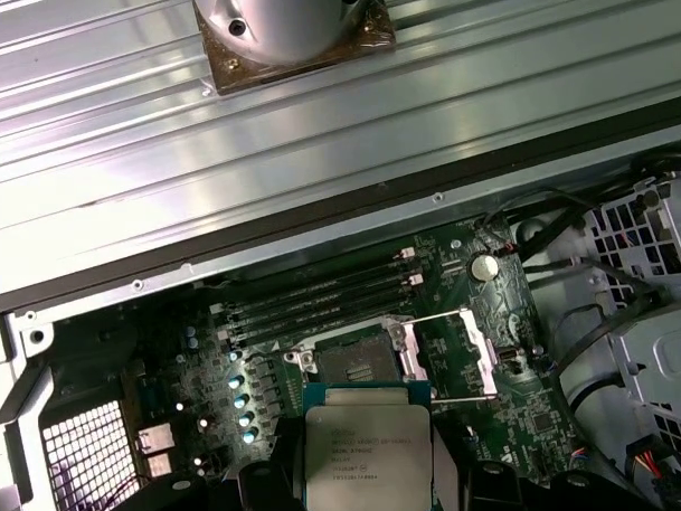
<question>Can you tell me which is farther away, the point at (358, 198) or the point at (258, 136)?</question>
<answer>The point at (258, 136).</answer>
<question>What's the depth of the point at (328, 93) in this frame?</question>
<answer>38.1 centimeters.</answer>
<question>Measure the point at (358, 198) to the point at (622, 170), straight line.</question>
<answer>23.6 centimeters.</answer>
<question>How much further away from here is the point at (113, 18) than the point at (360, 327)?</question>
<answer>5.6 centimeters.</answer>
